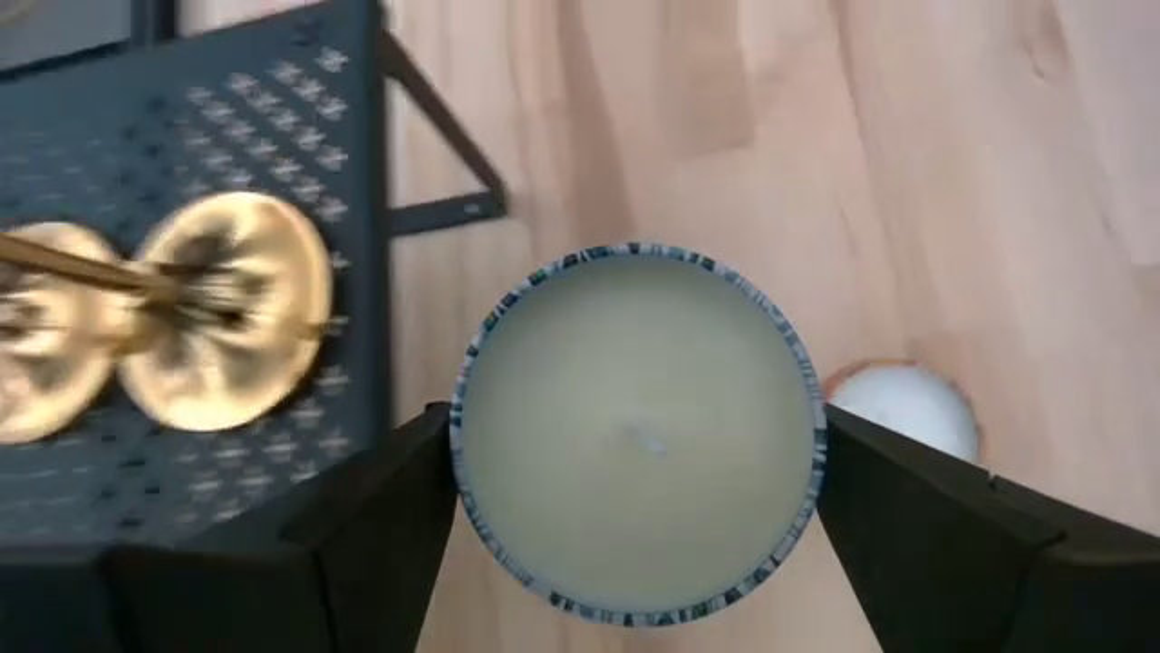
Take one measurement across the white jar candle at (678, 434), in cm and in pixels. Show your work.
Physical size ≈ 5.8 cm
Endpoints: (452, 434), (823, 434)
Size in the image = 823 - 452 = 371 px
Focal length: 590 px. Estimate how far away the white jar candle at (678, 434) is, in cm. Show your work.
Distance = focal length * physical size / size in the image = 590 * 5.8 / 371 = 9.2 cm
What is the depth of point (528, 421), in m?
0.096
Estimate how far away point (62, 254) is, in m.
0.123
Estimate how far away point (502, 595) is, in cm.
26.9
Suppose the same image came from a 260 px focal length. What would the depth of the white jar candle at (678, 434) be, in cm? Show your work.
Distance = focal length * physical size / size in the image = 260 * 5.8 / 371 = 4.1 cm
